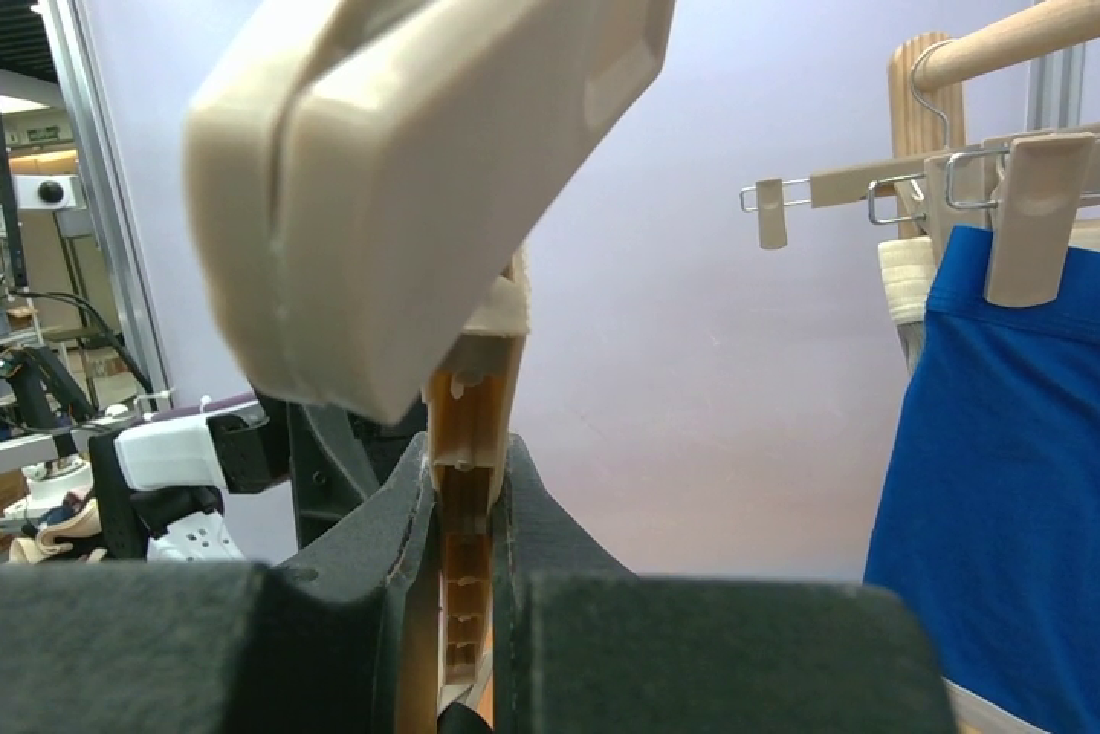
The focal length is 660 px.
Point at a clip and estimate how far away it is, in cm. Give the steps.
Position in the image: (1039, 191)
Edge pixels: (1012, 307), (1054, 134)
Size in pixels = √((1054 − 1012)² + (307 − 134)²) = 178 px
True size ≈ 5.5 cm
Depth = focal length × true size ÷ size in pixels = 660 × 5.5 ÷ 178 = 20.4 cm
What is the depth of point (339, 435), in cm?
28.6
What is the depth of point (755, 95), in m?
0.701
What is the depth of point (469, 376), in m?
0.090
